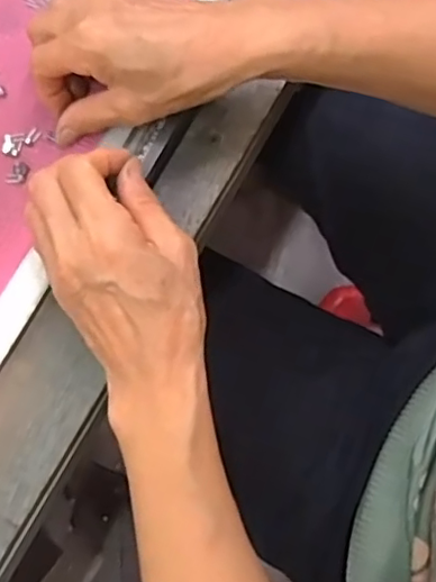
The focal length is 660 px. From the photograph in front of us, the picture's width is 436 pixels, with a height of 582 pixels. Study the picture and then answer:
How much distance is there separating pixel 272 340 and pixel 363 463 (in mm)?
123

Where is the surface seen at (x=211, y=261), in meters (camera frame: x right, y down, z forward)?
(-0.008, -0.030, 0.638)

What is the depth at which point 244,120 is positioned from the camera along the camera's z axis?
40.7cm

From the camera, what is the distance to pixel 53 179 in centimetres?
32.3

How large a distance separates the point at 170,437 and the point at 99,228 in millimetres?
105

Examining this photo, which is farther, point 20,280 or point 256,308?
point 256,308

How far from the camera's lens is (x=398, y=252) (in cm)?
58.4

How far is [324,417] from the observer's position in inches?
21.11

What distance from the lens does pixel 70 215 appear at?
314 millimetres

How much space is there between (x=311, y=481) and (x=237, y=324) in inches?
5.57

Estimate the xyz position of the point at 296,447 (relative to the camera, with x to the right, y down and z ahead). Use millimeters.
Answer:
(58, 119, 527)

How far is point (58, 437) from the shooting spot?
0.373 metres

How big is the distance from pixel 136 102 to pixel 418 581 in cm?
33.3

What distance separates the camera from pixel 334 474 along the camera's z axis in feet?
1.669

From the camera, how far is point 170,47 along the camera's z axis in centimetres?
32.3

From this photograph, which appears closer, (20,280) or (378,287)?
(20,280)

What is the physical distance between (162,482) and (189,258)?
0.359ft

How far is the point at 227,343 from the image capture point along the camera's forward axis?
22.46 inches

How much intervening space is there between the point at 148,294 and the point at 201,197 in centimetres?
11.0

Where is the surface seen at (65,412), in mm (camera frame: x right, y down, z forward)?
(-89, 69, 375)
